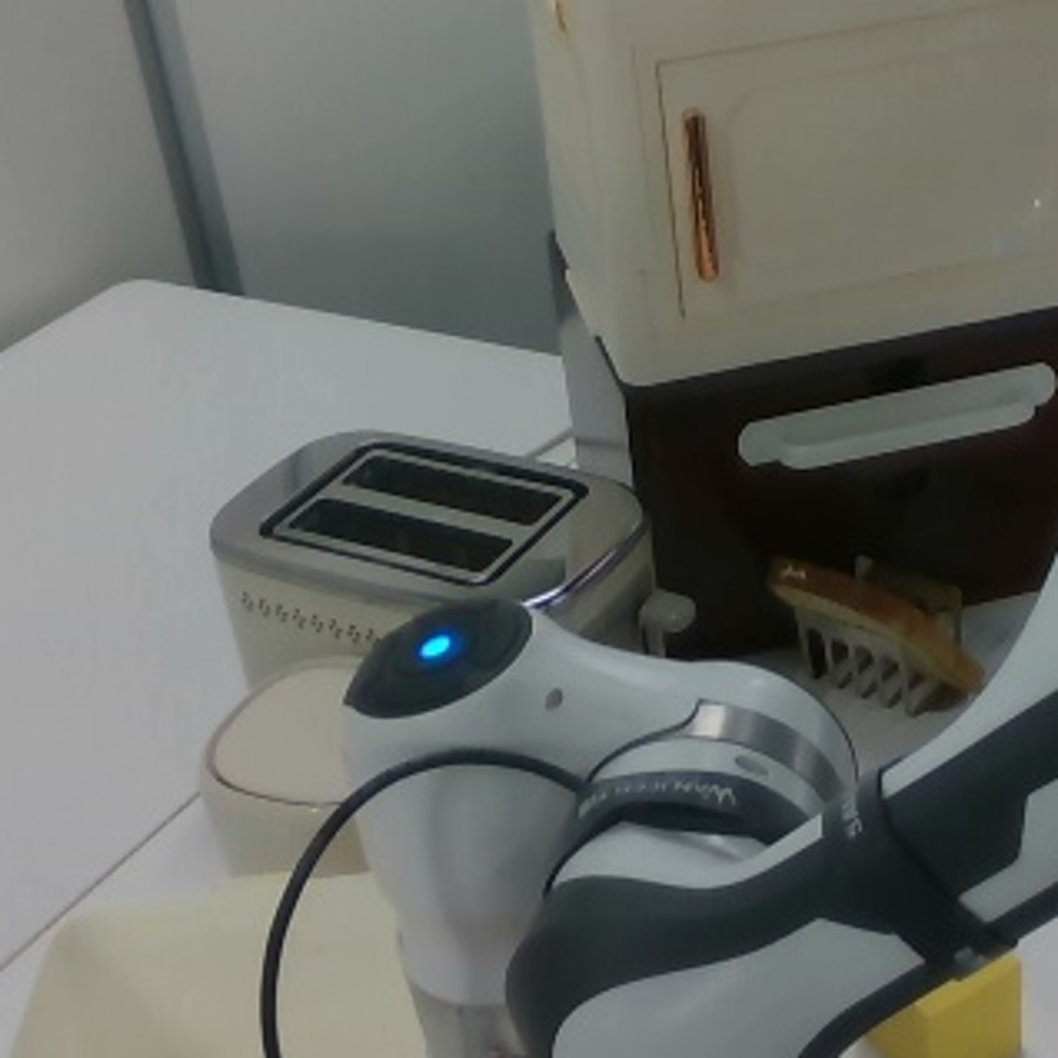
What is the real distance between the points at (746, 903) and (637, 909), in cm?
3.6
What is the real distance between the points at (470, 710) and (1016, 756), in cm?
19.5
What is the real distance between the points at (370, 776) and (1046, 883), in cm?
23.9
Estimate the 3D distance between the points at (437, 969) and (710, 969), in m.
0.167
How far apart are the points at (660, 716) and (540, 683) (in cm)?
4.2
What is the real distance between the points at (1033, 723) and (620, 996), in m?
0.150
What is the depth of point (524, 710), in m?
0.679
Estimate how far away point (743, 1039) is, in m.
0.603
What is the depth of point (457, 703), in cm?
66.9
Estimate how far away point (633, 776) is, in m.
0.670
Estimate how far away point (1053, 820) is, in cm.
56.7
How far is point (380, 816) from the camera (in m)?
0.696
